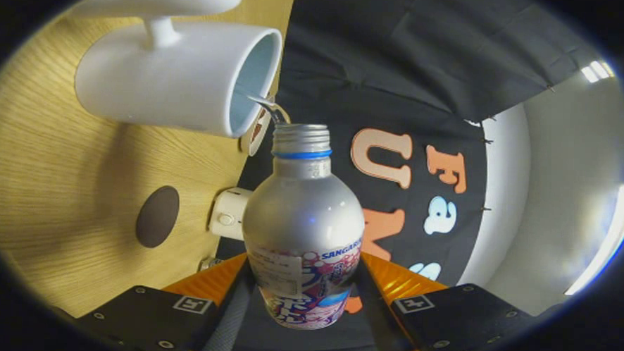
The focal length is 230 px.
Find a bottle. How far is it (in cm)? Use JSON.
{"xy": [303, 218], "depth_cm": 9.6}
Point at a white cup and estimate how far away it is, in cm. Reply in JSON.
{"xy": [165, 75], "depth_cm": 7.6}
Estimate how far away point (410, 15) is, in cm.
51.9
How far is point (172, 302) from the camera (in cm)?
6.9
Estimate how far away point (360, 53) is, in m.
0.767
